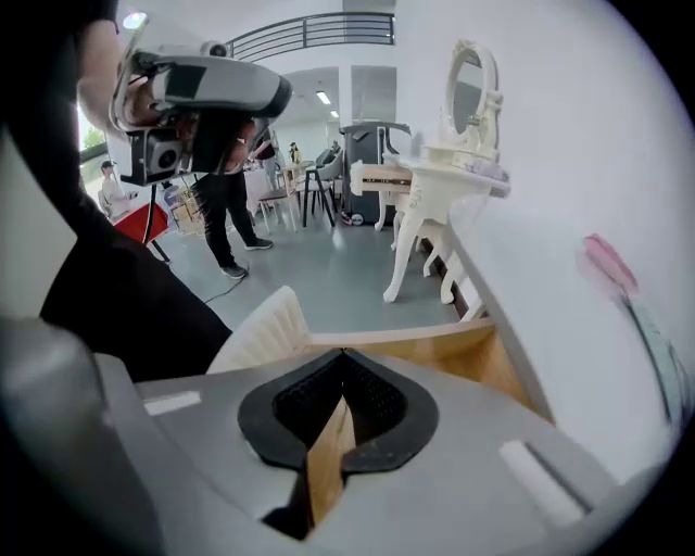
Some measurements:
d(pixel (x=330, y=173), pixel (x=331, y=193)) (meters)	0.62
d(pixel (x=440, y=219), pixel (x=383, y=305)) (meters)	0.58
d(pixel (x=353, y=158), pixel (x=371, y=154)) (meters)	0.18
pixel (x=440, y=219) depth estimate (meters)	0.65
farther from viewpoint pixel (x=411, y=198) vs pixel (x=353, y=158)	pixel (x=353, y=158)
